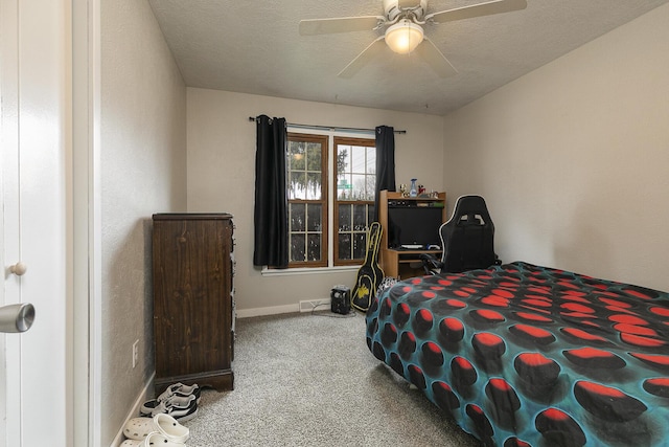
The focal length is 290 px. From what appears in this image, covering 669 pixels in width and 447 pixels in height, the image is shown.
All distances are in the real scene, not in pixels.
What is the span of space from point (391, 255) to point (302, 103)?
2.13 meters

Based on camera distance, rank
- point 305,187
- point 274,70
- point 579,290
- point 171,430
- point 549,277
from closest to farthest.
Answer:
point 171,430, point 579,290, point 549,277, point 274,70, point 305,187

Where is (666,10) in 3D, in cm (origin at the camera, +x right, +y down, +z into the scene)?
(213, -137, 187)

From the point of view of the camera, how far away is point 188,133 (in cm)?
314

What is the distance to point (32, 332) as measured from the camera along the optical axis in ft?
2.79

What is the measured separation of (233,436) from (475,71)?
11.2 feet

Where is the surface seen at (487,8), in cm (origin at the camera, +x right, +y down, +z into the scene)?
(82, -115, 156)

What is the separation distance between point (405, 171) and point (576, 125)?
1.86 m

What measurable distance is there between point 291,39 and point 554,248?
288cm

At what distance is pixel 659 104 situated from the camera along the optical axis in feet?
6.32

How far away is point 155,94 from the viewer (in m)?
2.01

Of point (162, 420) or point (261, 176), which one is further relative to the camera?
point (261, 176)

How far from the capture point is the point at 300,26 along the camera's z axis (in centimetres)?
175

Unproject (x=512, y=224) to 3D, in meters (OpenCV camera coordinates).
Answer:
(1.87, 0.01, 3.05)

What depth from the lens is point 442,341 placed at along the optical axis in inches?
58.9

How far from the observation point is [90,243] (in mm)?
1123

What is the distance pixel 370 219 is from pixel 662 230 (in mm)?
2562

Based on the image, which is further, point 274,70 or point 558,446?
point 274,70

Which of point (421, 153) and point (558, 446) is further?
point (421, 153)

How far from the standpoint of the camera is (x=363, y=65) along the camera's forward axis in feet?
8.52

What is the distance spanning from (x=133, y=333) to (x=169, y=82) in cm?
198

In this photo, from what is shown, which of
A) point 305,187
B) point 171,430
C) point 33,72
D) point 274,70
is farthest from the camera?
point 305,187

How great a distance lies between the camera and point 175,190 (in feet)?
8.58
